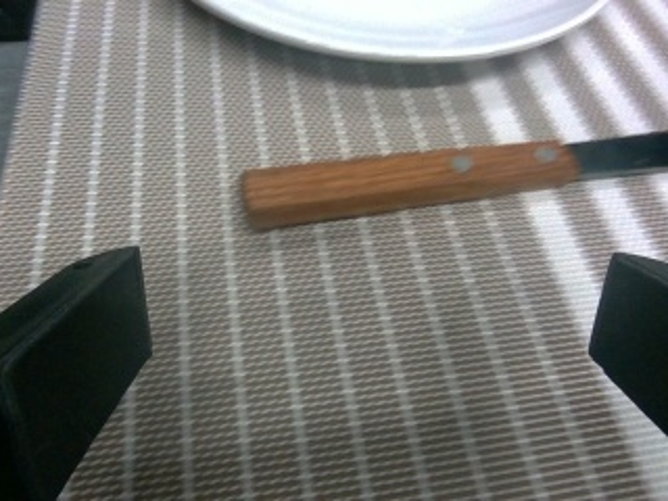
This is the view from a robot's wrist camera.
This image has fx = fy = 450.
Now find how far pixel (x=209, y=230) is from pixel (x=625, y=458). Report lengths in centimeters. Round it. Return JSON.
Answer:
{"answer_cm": 12}
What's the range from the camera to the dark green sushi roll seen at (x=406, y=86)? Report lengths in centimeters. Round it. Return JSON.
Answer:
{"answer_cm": null}
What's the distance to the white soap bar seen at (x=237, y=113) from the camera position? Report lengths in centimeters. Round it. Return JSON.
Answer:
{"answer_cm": null}
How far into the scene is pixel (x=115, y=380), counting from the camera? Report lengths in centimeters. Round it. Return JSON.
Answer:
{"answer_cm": 8}
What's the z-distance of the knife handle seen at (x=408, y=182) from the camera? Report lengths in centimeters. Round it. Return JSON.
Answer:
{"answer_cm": 13}
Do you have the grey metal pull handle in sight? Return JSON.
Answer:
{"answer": false}
